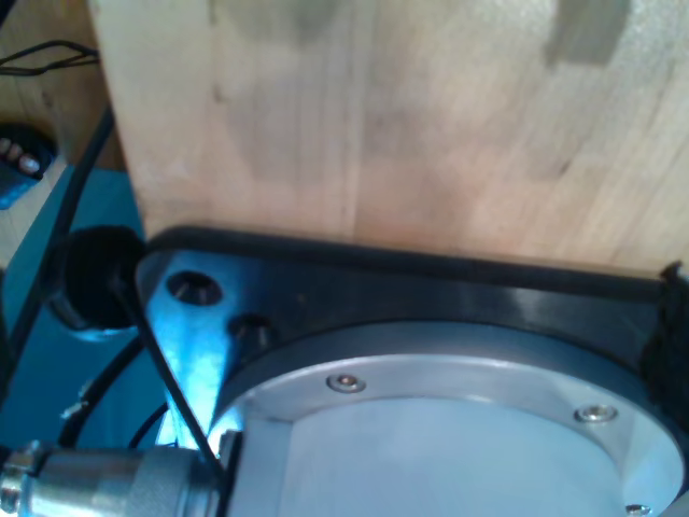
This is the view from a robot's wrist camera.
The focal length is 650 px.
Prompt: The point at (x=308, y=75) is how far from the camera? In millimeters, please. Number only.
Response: 104

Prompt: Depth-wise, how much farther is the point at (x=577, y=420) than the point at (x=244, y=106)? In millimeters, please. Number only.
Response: 35

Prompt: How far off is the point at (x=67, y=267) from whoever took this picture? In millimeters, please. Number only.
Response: 140

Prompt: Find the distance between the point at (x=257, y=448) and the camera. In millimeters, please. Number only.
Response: 149

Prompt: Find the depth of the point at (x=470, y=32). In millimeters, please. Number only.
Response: 96

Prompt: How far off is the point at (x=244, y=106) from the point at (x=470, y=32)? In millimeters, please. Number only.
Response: 38

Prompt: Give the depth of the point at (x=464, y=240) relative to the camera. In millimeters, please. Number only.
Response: 128

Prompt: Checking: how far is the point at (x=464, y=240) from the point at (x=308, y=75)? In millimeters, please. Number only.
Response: 45

